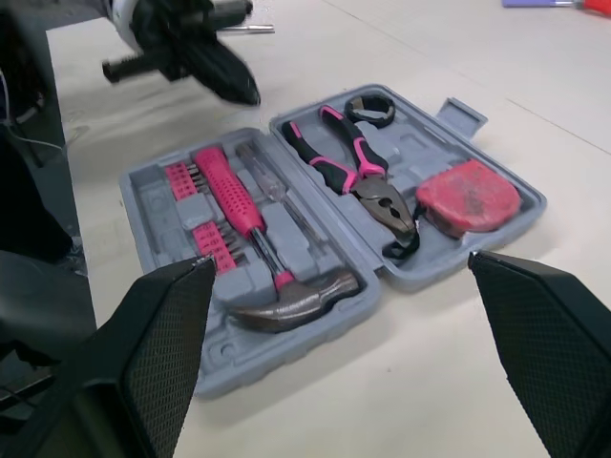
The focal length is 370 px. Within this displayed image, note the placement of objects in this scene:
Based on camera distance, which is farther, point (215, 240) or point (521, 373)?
point (215, 240)

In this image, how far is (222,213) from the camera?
0.266 metres

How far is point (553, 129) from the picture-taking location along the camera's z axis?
0.325m

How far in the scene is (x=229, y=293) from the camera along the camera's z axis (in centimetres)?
21.8

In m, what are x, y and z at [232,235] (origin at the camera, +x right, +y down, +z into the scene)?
(-0.050, 0.004, 0.254)

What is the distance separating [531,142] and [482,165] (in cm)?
8.3

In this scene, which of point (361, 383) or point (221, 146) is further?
point (221, 146)

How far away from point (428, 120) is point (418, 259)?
0.453 ft

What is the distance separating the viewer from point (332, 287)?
0.711 feet

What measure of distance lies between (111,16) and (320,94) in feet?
0.641

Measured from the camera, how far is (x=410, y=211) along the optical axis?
257 millimetres

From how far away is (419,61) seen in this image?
429 millimetres

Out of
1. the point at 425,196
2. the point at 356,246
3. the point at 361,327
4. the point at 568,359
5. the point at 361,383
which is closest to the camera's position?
the point at 568,359

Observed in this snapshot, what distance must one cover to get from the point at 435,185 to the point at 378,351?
0.404 feet

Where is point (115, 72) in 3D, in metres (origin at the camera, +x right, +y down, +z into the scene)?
(-0.135, -0.111, 0.266)

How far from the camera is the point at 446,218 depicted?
0.244m

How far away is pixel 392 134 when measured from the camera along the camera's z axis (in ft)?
1.053

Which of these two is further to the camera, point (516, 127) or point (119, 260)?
point (516, 127)

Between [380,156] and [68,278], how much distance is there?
0.338 metres

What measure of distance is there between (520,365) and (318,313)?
135 millimetres

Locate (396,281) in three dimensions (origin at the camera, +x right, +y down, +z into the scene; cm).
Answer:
(5.3, 3.0, 22.1)

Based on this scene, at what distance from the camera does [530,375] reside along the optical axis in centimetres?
7.7

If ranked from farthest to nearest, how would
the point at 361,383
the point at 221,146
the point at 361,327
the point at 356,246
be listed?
the point at 221,146 → the point at 356,246 → the point at 361,327 → the point at 361,383
